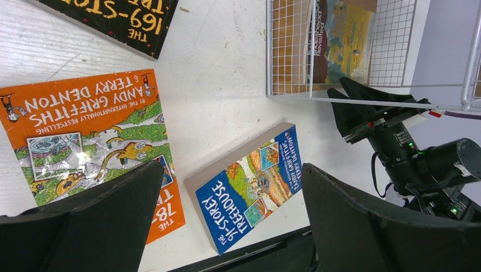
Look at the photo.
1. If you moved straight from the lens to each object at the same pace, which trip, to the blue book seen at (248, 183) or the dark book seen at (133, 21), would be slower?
the blue book
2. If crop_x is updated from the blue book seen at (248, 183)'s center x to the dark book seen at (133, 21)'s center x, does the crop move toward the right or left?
left
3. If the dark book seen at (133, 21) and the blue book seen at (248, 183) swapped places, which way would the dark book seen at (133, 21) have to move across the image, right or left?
right
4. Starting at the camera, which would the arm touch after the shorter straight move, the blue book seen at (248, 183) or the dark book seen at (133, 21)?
the dark book
